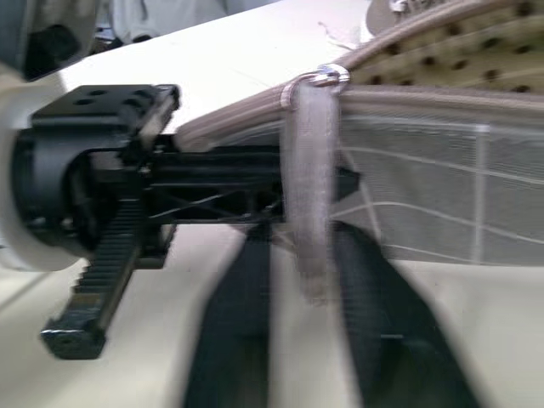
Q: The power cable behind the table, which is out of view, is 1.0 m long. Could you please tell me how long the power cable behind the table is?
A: The power cable behind the table is 1.0 m long.
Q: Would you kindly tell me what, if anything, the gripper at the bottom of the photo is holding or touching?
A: A pale grey strap is between its black fingers, though it isn't clear whether they are gripping it.
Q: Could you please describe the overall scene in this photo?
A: A grey fabric item with a zipped edge, which looks like a bag or case, lies on a white surface, with a pale strap hanging from a metal ring at its edge. Two blurry black gripper fingers reach up from the bottom, and a black mechanical device with a ridged bar reaches in from the left. Some grey fabric is visible in the background at the top.
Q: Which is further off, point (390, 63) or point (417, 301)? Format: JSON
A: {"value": "point (390, 63)"}
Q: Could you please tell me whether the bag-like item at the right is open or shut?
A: It appears to be open.
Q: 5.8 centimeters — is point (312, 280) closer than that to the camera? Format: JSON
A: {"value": false}
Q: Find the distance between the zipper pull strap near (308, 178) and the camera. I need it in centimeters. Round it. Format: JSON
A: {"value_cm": 9}
